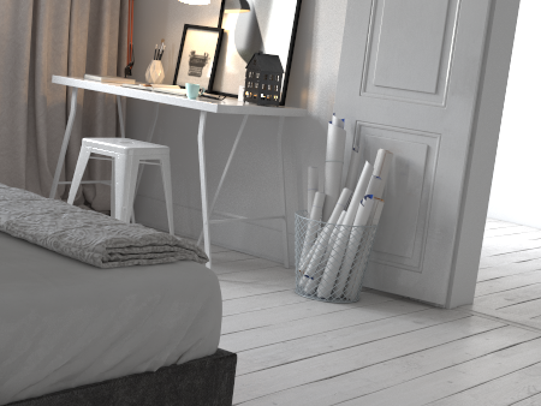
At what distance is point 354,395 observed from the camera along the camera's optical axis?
337 cm

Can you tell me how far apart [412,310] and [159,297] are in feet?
8.04

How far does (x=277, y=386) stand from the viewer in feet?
11.1

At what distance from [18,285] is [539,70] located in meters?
6.14

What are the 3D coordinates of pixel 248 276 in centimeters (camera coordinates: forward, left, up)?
(492, 10, -34)

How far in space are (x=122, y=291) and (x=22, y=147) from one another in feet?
10.9

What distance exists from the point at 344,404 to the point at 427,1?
82.0 inches

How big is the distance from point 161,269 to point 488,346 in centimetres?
210

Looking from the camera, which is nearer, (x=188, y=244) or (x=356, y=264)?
(x=188, y=244)

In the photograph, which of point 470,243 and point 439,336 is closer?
point 439,336

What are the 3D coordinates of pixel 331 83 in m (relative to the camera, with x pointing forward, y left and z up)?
(5.10, -0.29, 0.57)

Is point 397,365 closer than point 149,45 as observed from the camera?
Yes

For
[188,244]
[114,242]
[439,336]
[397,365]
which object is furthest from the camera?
[439,336]

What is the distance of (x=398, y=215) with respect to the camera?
15.7ft

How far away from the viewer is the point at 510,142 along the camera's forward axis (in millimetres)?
7812

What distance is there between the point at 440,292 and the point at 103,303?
271 centimetres

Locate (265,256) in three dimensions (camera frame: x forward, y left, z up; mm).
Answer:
(5395, 26, -271)

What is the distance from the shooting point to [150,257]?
2.44 metres

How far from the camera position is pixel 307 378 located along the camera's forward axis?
3.49 meters

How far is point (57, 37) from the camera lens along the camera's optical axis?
5.50m

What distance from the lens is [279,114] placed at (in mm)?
4995

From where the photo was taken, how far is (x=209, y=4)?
5.57 meters

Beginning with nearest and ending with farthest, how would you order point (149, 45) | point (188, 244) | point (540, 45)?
point (188, 244), point (149, 45), point (540, 45)
